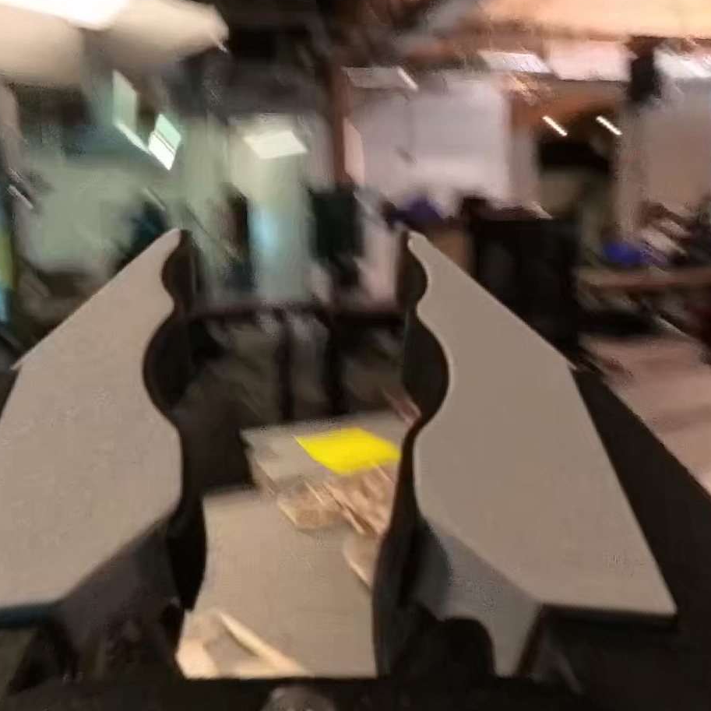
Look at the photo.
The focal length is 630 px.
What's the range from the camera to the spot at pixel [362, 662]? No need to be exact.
31 centimetres

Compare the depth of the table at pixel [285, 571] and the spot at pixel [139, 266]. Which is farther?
the table at pixel [285, 571]

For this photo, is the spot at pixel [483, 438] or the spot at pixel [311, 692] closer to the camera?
the spot at pixel [311, 692]

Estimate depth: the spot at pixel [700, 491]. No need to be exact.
8 centimetres

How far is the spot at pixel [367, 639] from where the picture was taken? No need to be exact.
33 centimetres

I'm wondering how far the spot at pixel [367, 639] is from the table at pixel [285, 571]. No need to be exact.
9 centimetres

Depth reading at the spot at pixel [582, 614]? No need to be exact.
7 centimetres

